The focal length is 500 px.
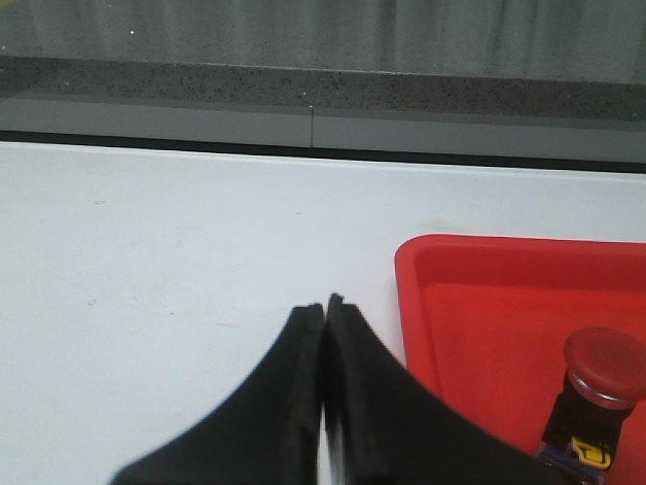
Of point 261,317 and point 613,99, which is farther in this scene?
point 613,99

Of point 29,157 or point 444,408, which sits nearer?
point 444,408

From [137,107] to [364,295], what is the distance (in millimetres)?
335

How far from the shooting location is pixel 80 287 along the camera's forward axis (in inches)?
14.48

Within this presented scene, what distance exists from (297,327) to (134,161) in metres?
0.476

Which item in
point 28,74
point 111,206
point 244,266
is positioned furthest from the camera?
point 28,74

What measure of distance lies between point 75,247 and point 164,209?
0.080 m

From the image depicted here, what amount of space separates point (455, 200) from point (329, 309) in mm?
389

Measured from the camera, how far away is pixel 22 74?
20.29 inches

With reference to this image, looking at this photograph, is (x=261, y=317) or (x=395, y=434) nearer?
(x=395, y=434)

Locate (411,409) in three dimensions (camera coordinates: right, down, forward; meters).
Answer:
(0.013, 0.024, 0.075)

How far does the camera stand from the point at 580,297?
0.368m

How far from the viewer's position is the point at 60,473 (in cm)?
25.6

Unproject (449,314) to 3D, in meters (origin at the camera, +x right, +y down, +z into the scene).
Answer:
(0.087, 0.050, 0.351)

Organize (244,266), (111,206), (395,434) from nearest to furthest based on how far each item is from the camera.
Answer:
(395,434) → (244,266) → (111,206)

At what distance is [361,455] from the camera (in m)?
0.065

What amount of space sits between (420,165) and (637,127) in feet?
0.702

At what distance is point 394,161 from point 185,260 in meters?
0.266

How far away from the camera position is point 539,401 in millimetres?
296

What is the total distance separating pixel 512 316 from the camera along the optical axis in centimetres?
35.1

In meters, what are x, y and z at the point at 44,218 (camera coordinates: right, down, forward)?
(-0.240, -0.021, 0.439)

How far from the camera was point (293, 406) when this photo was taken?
76mm

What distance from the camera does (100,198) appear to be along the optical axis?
468 mm
